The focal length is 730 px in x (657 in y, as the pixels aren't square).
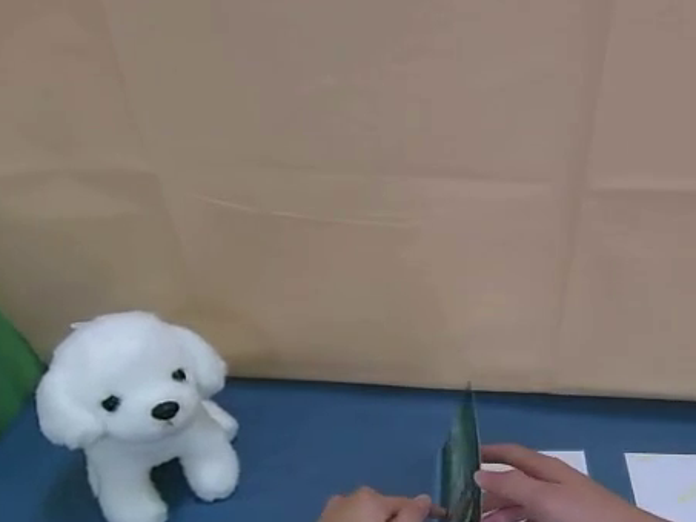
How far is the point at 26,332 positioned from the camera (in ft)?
2.409

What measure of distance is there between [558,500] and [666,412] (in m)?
0.308

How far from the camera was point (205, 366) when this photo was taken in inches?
22.26

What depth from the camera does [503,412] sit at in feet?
2.239

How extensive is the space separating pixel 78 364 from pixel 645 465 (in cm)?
47.9

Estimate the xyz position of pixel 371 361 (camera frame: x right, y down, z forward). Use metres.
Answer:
(0.022, 0.105, 0.687)

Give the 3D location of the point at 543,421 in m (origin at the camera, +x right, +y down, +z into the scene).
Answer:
(0.187, 0.170, 0.671)

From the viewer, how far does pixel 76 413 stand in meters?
0.520

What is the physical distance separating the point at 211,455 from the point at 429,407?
0.709 ft

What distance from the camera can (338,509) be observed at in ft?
1.683

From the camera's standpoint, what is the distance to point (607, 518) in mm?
410

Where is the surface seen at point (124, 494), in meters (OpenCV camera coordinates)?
(-0.174, 0.204, 0.587)

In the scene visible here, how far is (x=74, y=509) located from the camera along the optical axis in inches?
24.96

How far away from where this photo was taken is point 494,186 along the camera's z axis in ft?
1.805

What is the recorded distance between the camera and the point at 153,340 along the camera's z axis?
54.2 centimetres
